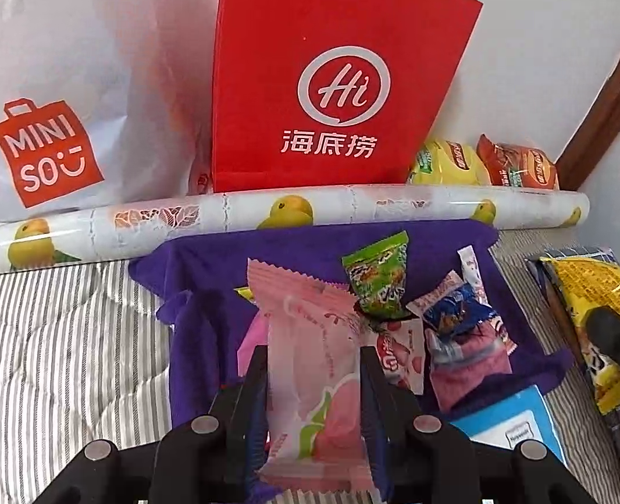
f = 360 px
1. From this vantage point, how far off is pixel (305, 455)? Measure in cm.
9.4 cm
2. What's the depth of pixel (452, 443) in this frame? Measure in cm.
6.5 cm
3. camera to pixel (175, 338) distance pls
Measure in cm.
23.5 cm
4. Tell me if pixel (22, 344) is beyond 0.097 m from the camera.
Yes
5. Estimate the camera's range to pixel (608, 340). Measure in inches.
4.7 in
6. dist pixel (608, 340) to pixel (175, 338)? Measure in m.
0.261 m
